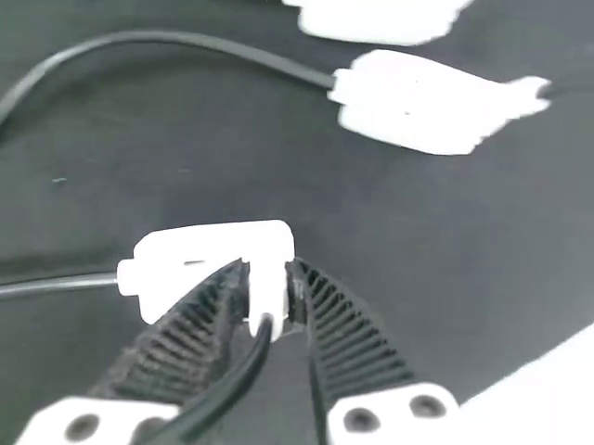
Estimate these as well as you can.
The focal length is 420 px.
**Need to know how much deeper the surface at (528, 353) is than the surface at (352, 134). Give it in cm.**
6.7 centimeters

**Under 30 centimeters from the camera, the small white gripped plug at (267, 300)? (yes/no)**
yes

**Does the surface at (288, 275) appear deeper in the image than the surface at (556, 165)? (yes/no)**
no

